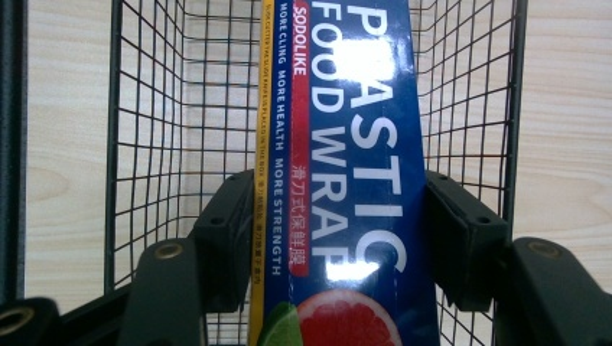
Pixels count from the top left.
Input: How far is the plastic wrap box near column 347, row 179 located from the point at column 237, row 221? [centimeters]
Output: I get 3.0 centimeters.
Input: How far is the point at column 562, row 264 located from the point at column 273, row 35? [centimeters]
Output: I get 9.0 centimeters.
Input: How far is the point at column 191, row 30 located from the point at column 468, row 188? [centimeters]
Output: I get 19.6 centimeters.
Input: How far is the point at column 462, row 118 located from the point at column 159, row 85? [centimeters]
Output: I get 18.5 centimeters.
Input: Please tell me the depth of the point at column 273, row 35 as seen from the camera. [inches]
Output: Depth: 3.7 inches.
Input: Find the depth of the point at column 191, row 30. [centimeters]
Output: Somewhere near 18.0 centimeters.
